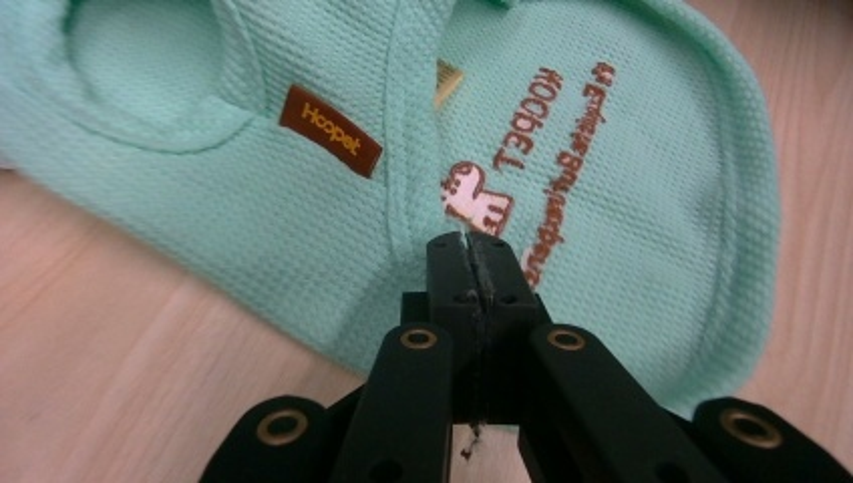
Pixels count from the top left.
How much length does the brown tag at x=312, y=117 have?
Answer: 2.5cm
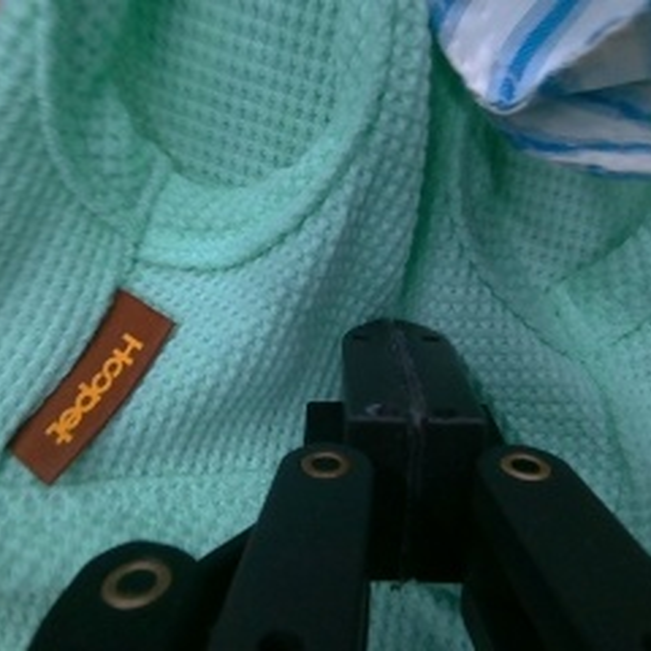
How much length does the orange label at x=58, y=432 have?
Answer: 3.2cm
